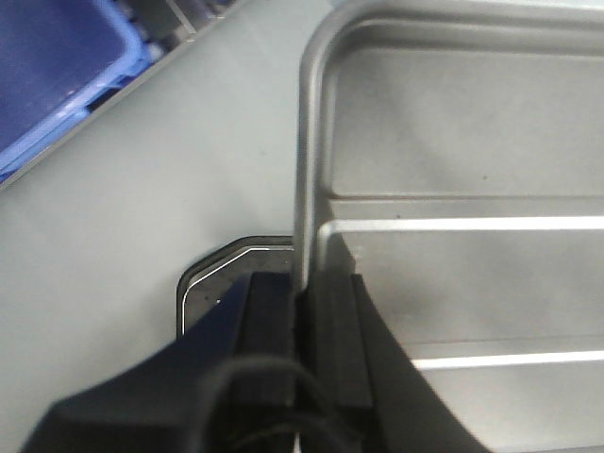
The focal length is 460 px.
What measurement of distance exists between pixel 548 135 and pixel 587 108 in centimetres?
1.2

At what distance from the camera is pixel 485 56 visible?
0.382ft

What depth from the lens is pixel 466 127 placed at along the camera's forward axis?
5.17 inches

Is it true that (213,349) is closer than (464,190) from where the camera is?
Yes

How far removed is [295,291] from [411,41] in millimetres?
64

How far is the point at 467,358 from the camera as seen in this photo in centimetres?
16.7

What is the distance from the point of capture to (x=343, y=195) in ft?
0.454

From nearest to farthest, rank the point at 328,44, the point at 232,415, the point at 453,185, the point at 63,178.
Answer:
the point at 232,415 < the point at 328,44 < the point at 453,185 < the point at 63,178

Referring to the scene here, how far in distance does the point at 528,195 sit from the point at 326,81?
77mm

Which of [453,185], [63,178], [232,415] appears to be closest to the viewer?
[232,415]

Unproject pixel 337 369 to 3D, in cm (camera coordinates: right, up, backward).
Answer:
(0.7, -2.6, -7.3)

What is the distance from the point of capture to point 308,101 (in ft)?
0.361

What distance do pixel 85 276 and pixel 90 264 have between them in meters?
0.025

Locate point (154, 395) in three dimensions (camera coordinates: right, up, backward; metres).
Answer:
(-0.018, -0.024, -0.060)

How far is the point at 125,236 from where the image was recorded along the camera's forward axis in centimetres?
88.6

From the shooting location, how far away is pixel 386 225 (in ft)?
0.443

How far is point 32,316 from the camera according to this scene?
0.881m

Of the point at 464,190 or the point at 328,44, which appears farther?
the point at 464,190

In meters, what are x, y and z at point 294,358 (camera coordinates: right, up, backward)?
(0.001, -0.026, -0.080)

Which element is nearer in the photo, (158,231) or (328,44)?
(328,44)

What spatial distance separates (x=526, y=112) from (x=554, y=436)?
139 millimetres

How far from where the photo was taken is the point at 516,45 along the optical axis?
0.114 m

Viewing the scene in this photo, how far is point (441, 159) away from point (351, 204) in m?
0.029
